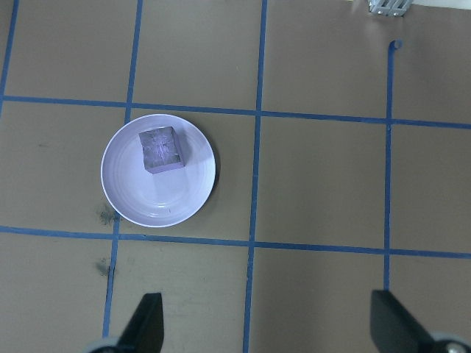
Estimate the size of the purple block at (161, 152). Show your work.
True size ≈ 7.2 cm
Edges: (156, 129), (165, 170)
Apparent size = √((165 - 156)² + (170 - 129)²) = 42 px
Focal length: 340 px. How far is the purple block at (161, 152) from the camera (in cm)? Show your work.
Depth = focal length · true size / apparent size = 340 · 7.2 / 42 = 58.3 cm
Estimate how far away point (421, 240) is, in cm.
60.8
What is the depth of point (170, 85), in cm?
63.9
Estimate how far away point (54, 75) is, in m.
0.639
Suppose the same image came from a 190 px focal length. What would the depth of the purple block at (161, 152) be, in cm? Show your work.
Depth = focal length · true size / apparent size = 190 · 7.2 / 42 = 32.6 cm
